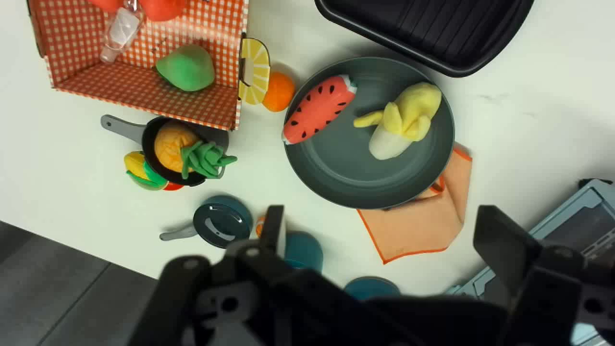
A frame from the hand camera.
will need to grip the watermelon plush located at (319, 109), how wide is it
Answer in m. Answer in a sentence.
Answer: Width-wise, the watermelon plush located at (319, 109) comes in at 0.052 meters.
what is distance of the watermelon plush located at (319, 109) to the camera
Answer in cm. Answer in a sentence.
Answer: The camera sees the watermelon plush located at (319, 109) at a depth of 49.8 centimeters.
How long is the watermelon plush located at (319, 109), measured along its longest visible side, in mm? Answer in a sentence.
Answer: The object referred to as the watermelon plush located at (319, 109) is roughly 125 millimeters long.
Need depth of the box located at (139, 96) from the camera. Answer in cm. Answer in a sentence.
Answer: The camera sees the box located at (139, 96) at a depth of 49.8 centimeters.
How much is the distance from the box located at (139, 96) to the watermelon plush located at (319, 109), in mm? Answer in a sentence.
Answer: The distance separating the box located at (139, 96) and the watermelon plush located at (319, 109) is roughly 255 millimeters.
